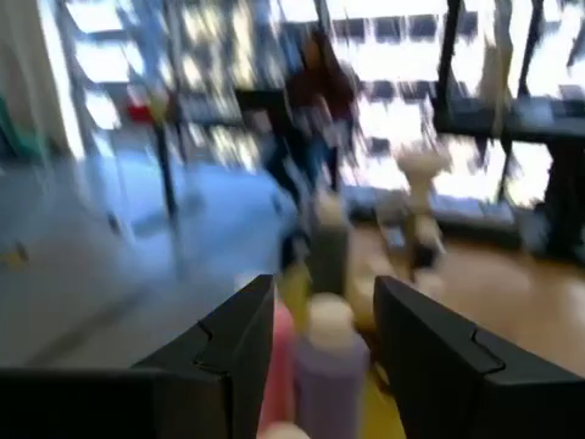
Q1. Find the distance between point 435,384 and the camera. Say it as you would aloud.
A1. Seven centimetres

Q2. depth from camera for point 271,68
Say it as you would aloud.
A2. Three hundred forty-four centimetres

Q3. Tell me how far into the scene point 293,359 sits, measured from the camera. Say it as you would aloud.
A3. Twenty-five centimetres

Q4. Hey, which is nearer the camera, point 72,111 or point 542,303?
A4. Point 542,303

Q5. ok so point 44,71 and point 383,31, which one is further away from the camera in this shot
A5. Point 44,71

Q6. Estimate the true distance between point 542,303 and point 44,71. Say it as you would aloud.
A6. Four hundred ninety-five centimetres

